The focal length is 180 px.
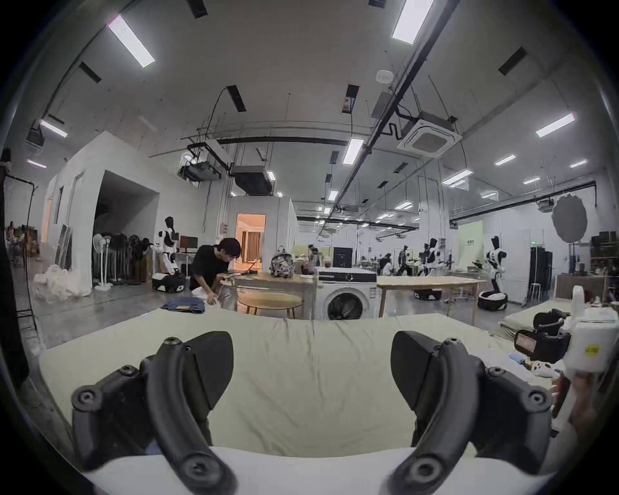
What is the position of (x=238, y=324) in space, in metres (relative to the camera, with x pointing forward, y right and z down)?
(0.910, -0.394, 0.423)

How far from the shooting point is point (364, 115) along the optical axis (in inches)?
179.90

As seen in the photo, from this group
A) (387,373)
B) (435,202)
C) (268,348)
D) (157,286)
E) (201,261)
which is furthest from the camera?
(435,202)

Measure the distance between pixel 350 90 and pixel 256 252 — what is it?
6.246 meters

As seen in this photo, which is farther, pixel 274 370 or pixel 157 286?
pixel 157 286

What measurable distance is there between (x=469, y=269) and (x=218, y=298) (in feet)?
18.220

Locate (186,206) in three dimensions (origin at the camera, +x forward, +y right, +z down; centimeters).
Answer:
(500.4, -398.1, -134.2)

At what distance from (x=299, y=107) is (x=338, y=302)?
5457 mm

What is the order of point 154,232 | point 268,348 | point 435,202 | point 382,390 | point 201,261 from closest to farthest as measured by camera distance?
1. point 382,390
2. point 268,348
3. point 201,261
4. point 154,232
5. point 435,202

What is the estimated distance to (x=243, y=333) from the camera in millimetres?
815

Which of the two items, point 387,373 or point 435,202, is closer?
point 387,373

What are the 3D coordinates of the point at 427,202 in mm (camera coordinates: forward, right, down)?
(6056, 4585, -1772)

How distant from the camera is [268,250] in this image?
657.9 centimetres

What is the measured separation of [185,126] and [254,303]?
6.878 m

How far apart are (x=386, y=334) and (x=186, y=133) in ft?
26.255

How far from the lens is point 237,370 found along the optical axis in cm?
50.9

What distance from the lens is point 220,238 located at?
236.90 inches

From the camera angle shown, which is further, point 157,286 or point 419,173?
point 419,173

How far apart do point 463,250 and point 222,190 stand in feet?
26.488

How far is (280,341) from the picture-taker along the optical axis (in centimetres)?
78.5

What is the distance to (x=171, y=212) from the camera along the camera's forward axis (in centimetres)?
428.8

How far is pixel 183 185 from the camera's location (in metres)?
4.738

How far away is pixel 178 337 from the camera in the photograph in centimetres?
61.3
